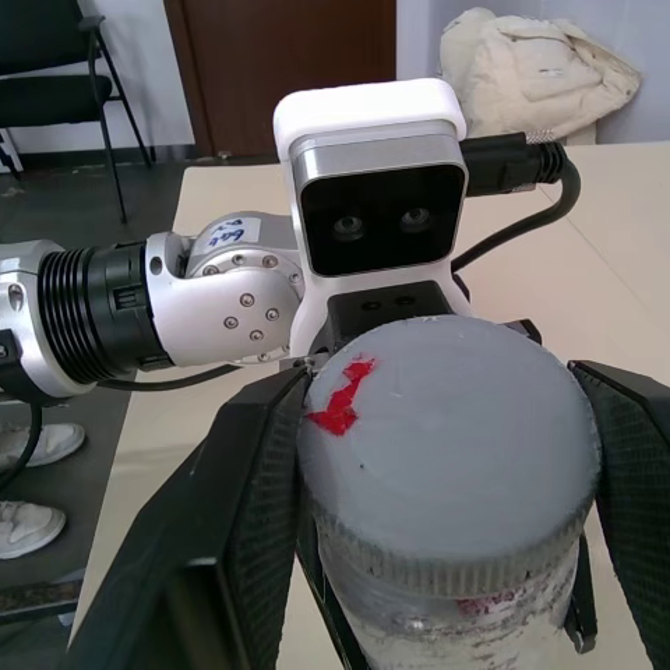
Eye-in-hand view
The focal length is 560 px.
A tight bounding box around the red strip seen at (338, 418) must grow to also include the grey ribbed lid seen at (455, 487). Which side edge has to be pushed outward, the right or left one?
Answer:
right
Suppose the grey ribbed lid seen at (455, 487) got nudged directly away from the red strip seen at (338, 418). Would it move to the right or left in the image?
Answer:
right
